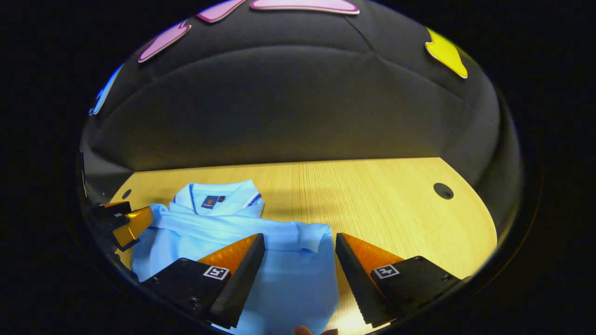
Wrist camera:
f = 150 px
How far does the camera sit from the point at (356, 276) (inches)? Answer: 2.8
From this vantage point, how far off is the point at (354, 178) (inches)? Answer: 10.0
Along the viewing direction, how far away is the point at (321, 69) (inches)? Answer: 5.9
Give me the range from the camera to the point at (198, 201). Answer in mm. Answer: 222
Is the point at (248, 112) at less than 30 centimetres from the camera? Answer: yes
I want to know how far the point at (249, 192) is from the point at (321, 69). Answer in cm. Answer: 23.4
